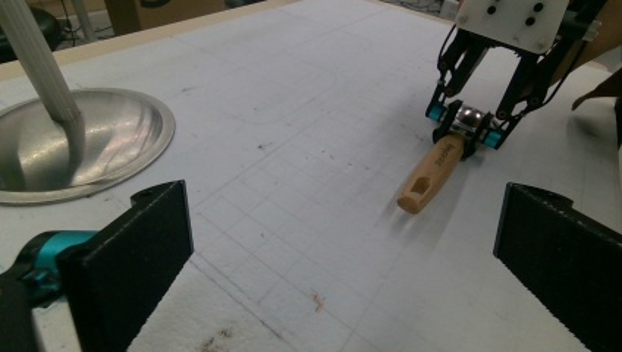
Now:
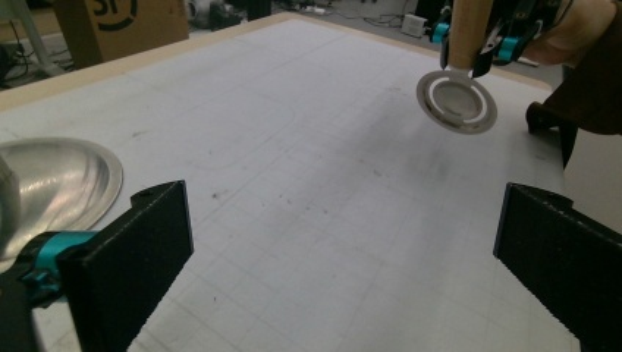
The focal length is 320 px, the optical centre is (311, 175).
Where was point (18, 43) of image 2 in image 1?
[66, 19]
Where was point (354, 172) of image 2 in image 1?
[395, 135]
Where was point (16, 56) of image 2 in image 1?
[65, 31]
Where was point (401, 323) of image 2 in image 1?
[441, 271]
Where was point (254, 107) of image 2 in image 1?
[296, 72]
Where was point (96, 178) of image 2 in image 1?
[150, 125]
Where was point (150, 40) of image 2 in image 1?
[187, 18]
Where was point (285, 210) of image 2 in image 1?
[327, 164]
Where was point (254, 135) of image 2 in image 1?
[297, 96]
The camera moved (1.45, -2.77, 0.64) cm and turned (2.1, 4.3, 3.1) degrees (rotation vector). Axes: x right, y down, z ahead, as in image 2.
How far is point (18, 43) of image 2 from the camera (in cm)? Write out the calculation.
In image 1: (66, 19)
Lens distortion: small
Without the rotation = (66, 19) rotated by (-2.1, -4.3, -3.1) degrees = (22, 38)
Disparity in y = 38 - 43 = -5 px, too small to triangulate
Depth by eye: about 180.3 cm
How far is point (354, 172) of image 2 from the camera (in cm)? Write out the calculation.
In image 1: (395, 135)
Lens distortion: small
Without the rotation = (395, 135) rotated by (-2.1, -4.3, -3.1) degrees = (368, 144)
Disparity in y = 144 - 172 = -28 px
Pixels from centre = 144 - 175 = -31 px
Depth = (focal length * move down - pixels from centre * move ahead) / disparity = (320 * (-2.77) - (-31) * 0.64) / (-28) = (-886.4 - (-19.84)) / (-28) = -866.56 / (-28) = 30.9 cm
